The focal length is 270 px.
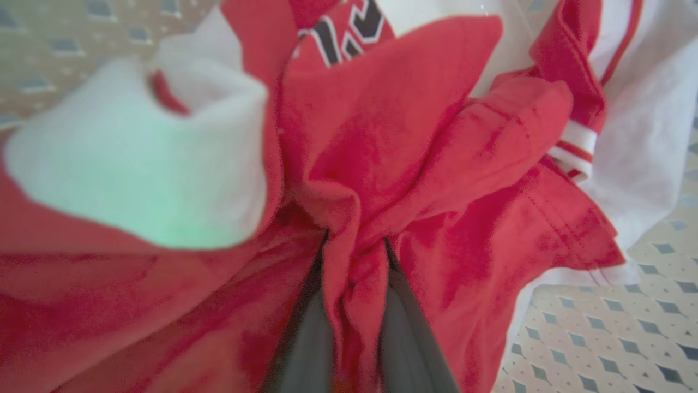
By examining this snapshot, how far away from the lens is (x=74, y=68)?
0.076 meters

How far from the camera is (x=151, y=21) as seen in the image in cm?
8.6

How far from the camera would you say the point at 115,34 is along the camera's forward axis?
8.0 centimetres

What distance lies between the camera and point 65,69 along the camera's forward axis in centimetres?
7.5

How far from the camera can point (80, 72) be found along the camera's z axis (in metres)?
0.079

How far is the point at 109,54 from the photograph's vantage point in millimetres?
82

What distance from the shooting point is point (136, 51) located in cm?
8.8
